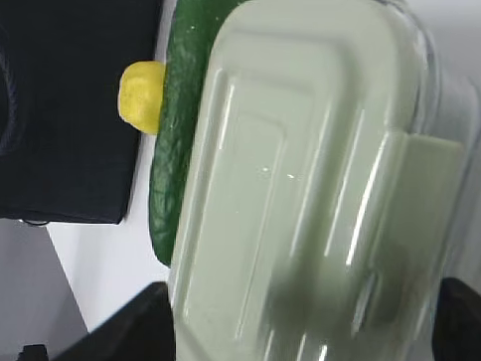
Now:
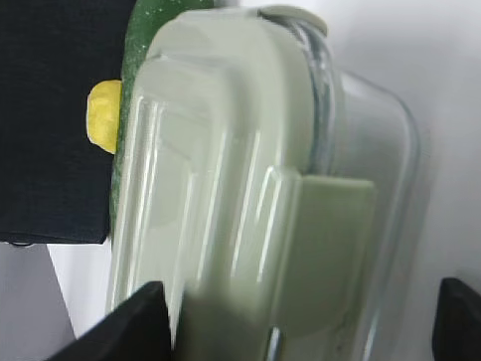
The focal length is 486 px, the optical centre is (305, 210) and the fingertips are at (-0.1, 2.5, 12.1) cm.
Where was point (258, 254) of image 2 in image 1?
[359, 212]
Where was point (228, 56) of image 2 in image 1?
[332, 31]
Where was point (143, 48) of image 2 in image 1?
[192, 28]
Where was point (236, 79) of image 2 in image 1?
[343, 51]
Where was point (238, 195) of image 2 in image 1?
[342, 155]
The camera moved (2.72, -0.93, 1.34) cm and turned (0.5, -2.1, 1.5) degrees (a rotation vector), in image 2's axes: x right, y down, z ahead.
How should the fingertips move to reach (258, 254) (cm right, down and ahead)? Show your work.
In image 1: (359, 212)
Lens distortion: small
Corrected for the turn = (359, 212) rotated by (-0.5, 2.1, -1.5) degrees = (377, 215)
Disparity in x = 377 - 258 = 119 px
Pixels from centre = 377 - 305 = 72 px
Depth = (focal length * move right - pixels from centre * move ahead) / disparity = (486 * 2.72 - 72 * 1.34) / 119 = (1321.92 - 96.48) / 119 = 1225.44 / 119 = 10.3 cm
Right of the camera = (x - centre x) * depth / focal length = (258 - 305) * 10.3 / 486 = -1.0 cm
Down from the camera = (y - centre y) * depth / focal length = (254 - 210) * 10.3 / 486 = 0.9 cm
From the fingertips = (right, down, depth) - fingertips = (-1.0, 0.9, 10.3) - (-0.1, 2.5, 12.1) = (-0.9, -1.6, -1.8) cm
Between the fingers? no
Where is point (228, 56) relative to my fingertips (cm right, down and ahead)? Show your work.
In image 1: (332, 31)
Lens distortion: small
Corrected for the turn = (332, 31) rotated by (-0.5, 2.1, -1.5) degrees = (345, 34)
Disparity in x = 345 - 228 = 117 px
Pixels from centre = 345 - 305 = 40 px
Depth = (focal length * move right - pixels from centre * move ahead) / disparity = (486 * 2.72 - 40 * 1.34) / 117 = (1321.92 - 53.6) / 117 = 1268.32 / 117 = 10.8 cm
Right of the camera = (x - centre x) * depth / focal length = (228 - 305) * 10.8 / 486 = -1.7 cm
Down from the camera = (y - centre y) * depth / focal length = (56 - 210) * 10.8 / 486 = -3.4 cm
From the fingertips = (right, down, depth) - fingertips = (-1.7, -3.4, 10.8) - (-0.1, 2.5, 12.1) = (-1.6, -5.9, -1.3) cm
Between the fingers? no
